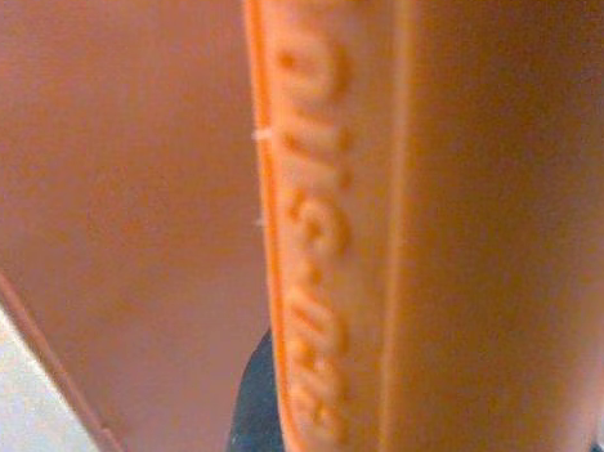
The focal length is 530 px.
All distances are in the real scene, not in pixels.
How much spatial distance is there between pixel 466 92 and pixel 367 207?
0.60 inches

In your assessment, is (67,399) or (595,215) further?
(67,399)

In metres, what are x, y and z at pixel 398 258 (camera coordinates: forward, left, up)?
(0.053, -0.010, -0.003)

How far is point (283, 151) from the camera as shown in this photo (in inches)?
2.23

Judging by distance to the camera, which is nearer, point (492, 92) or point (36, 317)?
point (492, 92)

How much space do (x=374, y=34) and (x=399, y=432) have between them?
44 millimetres

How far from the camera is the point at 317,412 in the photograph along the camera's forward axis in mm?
67

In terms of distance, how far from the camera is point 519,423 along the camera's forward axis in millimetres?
57

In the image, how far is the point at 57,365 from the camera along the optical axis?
0.890m

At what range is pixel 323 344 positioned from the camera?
0.206ft

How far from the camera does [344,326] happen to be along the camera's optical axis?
0.197ft

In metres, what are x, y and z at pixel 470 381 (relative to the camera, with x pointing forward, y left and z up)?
(0.055, -0.018, -0.017)

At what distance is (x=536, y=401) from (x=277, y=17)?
0.048 m

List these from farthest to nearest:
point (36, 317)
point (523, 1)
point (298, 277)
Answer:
point (36, 317) → point (298, 277) → point (523, 1)

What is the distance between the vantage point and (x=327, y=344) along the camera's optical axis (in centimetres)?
6.3

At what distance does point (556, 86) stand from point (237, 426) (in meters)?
0.062

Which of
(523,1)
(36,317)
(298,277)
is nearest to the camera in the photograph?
(523,1)

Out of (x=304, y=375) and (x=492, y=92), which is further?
(x=304, y=375)

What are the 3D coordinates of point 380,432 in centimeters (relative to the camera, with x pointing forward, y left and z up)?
(6.2, -0.9, -2.4)

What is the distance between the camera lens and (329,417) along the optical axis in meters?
0.066

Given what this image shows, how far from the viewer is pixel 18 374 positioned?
91.6 centimetres

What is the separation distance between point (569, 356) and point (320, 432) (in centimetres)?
3.2
